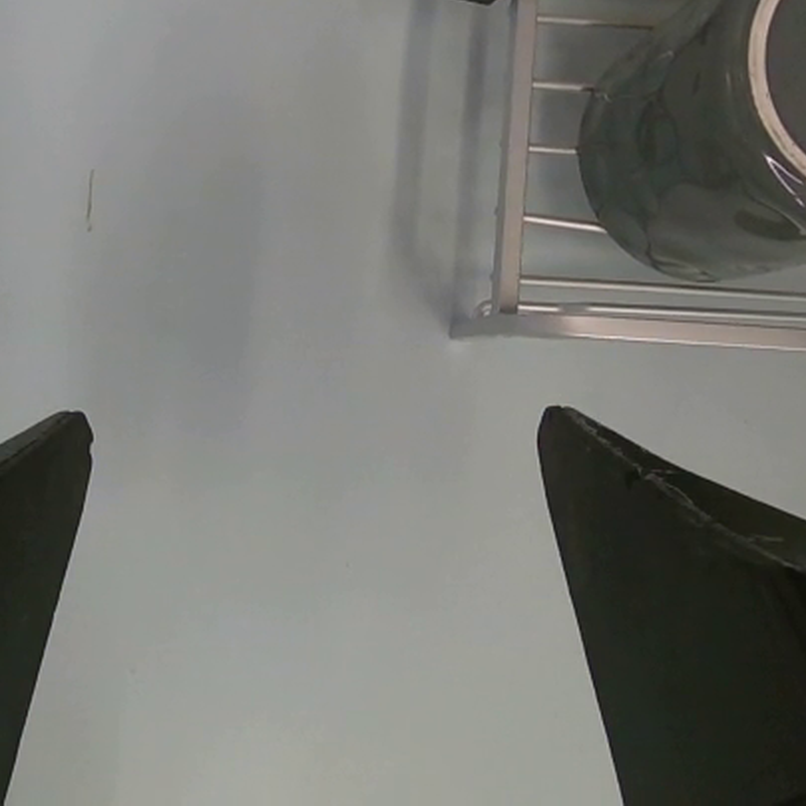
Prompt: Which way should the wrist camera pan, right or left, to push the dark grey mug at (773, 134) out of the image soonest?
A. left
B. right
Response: A. left

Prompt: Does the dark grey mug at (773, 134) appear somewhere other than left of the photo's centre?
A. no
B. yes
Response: B. yes

